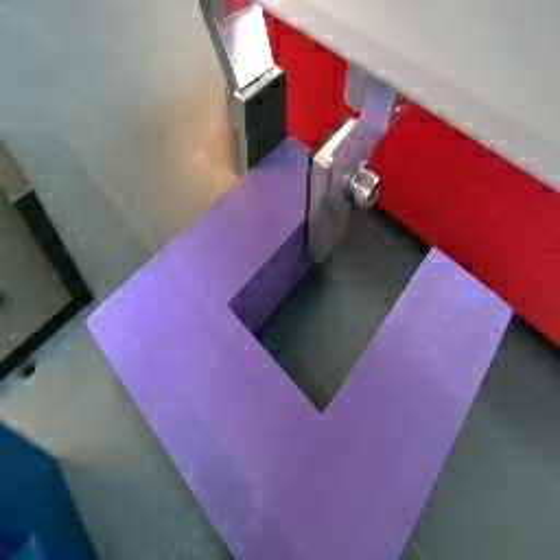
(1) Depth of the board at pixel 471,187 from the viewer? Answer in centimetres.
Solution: Its depth is about 13.1 centimeters.
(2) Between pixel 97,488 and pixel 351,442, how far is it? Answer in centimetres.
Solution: ~8.5 centimeters
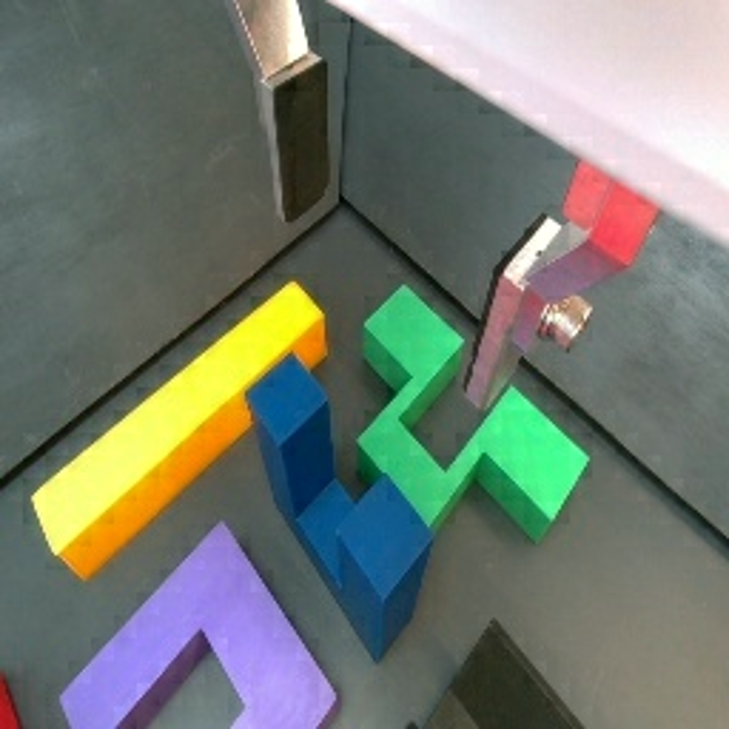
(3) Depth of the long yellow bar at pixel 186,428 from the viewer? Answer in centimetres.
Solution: Its depth is about 28.2 centimeters.
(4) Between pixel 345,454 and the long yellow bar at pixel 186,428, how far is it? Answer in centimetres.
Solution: ~10.7 centimeters
